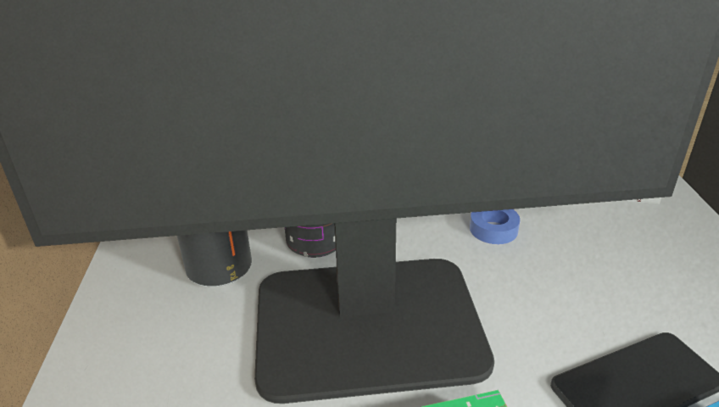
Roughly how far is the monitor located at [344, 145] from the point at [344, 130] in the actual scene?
1.4 cm.
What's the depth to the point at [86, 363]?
56.0 cm.
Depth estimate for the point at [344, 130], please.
46.3 cm.
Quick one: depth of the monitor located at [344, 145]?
47.1 cm.
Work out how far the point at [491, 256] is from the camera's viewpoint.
67.9 cm.
